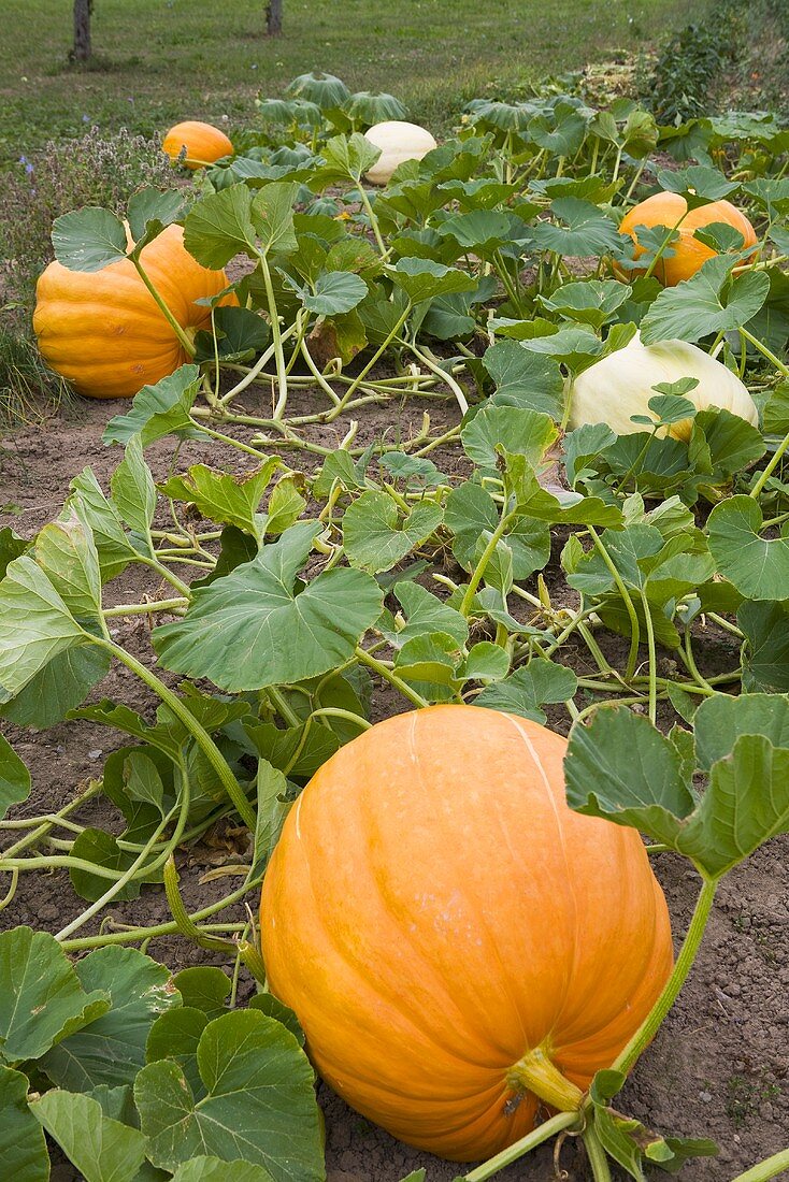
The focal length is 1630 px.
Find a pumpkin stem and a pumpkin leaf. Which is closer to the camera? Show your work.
Pumpkin stem: pixel (544, 1080), depth ~ 178.3 cm
Pumpkin leaf: pixel (270, 621), depth ~ 200.0 cm
Comparison: 178.3 < 200.0
Answer: pumpkin stem
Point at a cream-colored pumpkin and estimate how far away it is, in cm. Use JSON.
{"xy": [640, 378], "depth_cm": 318.2}
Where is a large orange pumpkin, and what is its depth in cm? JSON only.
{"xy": [459, 930], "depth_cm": 179.3}
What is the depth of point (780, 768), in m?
1.559
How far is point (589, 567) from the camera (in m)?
2.522
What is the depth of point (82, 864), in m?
2.161
